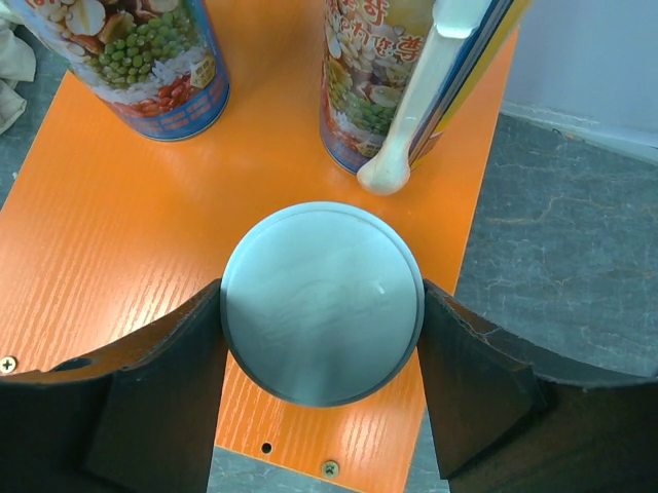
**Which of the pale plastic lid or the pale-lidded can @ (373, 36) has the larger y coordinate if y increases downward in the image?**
the pale plastic lid

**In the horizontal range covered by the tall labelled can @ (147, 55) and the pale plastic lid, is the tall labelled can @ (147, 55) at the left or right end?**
left

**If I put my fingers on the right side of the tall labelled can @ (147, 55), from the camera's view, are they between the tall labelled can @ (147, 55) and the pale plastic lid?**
yes

